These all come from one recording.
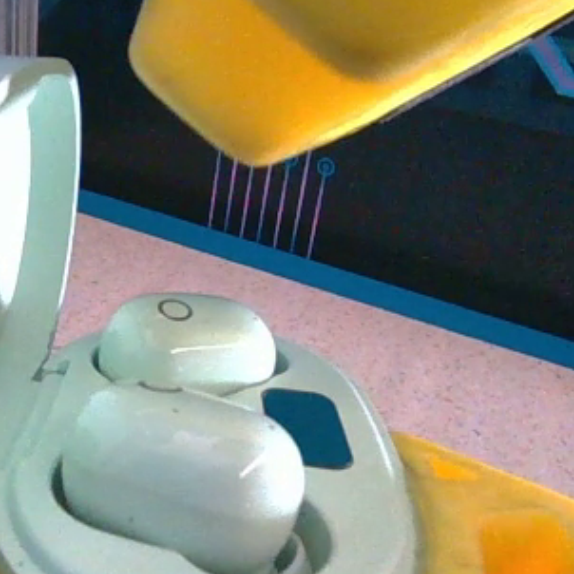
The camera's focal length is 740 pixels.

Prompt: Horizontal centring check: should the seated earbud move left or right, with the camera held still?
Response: right

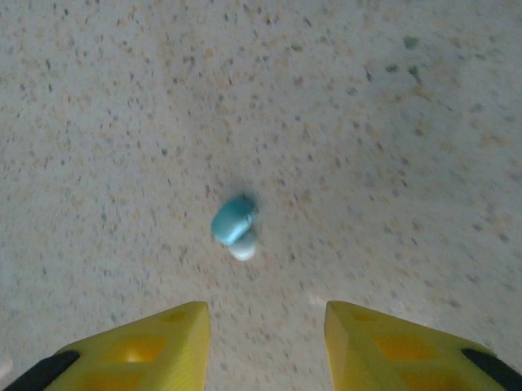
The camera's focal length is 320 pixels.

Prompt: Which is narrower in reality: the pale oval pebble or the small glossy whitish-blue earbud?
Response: pale oval pebble

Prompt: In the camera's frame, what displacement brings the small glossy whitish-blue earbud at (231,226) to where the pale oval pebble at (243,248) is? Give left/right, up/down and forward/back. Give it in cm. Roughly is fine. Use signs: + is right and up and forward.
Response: +0, -1, +1

